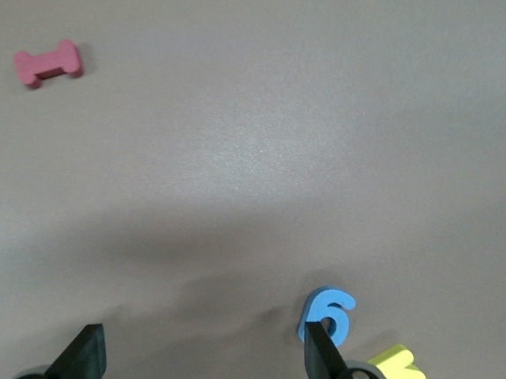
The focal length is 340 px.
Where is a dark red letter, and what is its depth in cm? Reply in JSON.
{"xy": [48, 63], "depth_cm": 17.3}
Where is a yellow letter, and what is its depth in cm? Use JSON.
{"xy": [397, 364], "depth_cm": 18.5}
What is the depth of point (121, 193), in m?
0.183
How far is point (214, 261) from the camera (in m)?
0.187
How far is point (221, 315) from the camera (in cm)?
18.7
